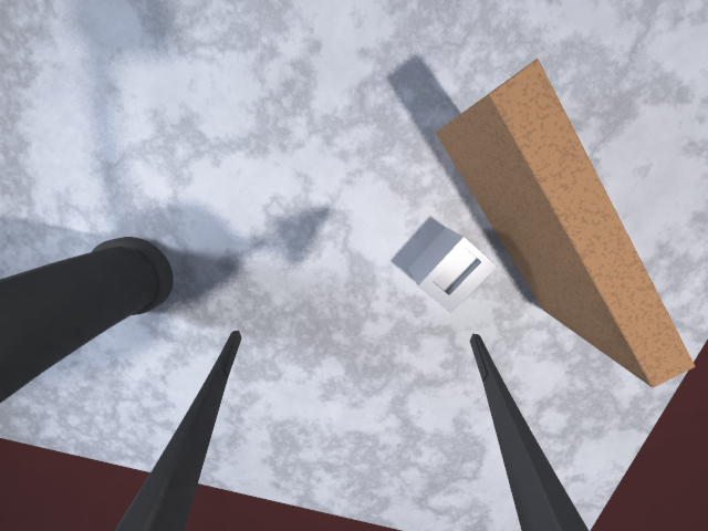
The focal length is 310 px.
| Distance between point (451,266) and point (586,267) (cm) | 11.2 |
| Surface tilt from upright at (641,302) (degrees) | 90 |
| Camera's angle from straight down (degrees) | 15 |
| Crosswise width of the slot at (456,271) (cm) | 2.2 |
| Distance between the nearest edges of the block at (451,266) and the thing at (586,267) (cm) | 3.0 |
